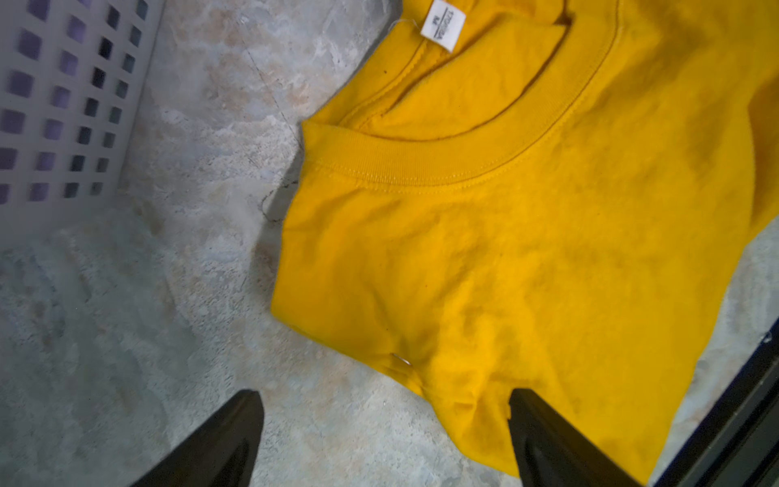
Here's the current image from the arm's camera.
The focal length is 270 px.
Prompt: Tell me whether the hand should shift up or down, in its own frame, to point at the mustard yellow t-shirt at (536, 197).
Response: up

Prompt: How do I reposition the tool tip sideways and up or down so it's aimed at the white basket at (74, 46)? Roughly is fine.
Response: 11 centimetres to the left, 10 centimetres up

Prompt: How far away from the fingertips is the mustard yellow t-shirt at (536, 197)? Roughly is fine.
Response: 11 centimetres

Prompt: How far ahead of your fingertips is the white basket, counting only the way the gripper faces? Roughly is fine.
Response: 5 centimetres

